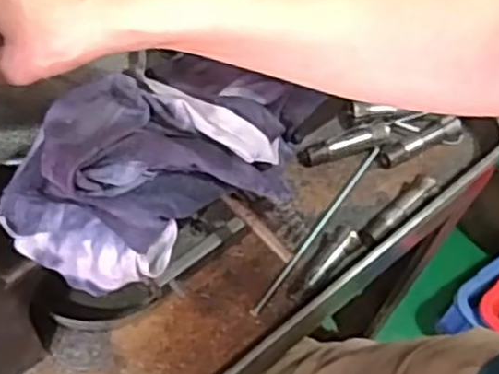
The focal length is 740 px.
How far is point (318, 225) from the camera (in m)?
0.611
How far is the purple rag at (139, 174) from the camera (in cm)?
39.3
